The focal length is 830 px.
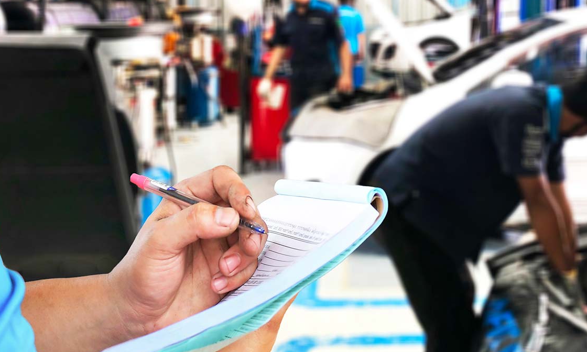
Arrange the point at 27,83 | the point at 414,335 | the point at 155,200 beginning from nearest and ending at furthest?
the point at 27,83 < the point at 155,200 < the point at 414,335

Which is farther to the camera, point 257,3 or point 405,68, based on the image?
point 257,3

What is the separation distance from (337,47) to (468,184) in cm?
483

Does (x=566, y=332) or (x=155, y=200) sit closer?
(x=566, y=332)

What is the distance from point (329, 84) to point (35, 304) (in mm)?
6851

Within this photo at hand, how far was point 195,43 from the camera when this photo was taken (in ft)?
37.3

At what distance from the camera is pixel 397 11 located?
1459 centimetres

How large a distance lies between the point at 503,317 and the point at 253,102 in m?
6.69

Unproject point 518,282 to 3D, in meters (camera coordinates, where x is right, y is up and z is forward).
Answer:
(0.74, -0.35, 2.67)

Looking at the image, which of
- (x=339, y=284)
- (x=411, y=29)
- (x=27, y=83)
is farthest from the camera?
(x=411, y=29)

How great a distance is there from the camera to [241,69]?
328 inches

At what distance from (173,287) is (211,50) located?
12305mm

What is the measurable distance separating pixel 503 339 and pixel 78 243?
4.31 ft

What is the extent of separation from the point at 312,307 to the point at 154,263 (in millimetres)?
3963

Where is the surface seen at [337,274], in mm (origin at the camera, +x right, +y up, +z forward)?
(295, -654, 5490)

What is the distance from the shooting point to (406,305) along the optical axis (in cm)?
478

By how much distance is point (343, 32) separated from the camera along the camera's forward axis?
7637mm

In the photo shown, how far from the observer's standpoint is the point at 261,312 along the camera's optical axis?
2.45 feet

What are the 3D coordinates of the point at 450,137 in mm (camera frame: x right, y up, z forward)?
(577, 141, 3022)

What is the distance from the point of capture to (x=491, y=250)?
5690mm

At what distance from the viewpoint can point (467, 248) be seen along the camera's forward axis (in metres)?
3.02

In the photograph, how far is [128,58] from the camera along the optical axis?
2.78 metres
